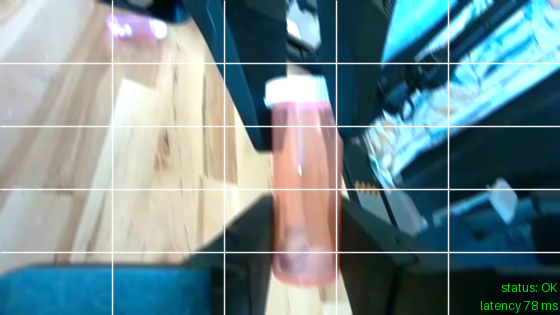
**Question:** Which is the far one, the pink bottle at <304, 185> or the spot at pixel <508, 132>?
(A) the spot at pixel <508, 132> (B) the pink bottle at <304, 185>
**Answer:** (A) the spot at pixel <508, 132>

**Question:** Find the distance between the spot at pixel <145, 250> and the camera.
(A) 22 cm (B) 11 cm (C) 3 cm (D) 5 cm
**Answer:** (A) 22 cm

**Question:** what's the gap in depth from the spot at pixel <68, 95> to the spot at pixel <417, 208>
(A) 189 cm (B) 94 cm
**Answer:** (A) 189 cm

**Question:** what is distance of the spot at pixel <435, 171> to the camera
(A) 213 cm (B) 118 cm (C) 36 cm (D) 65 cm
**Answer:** (A) 213 cm

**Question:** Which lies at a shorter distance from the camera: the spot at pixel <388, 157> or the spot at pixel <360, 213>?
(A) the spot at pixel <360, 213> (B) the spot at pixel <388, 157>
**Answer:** (A) the spot at pixel <360, 213>

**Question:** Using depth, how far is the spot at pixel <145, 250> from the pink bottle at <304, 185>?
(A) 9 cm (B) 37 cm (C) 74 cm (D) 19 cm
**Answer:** (D) 19 cm

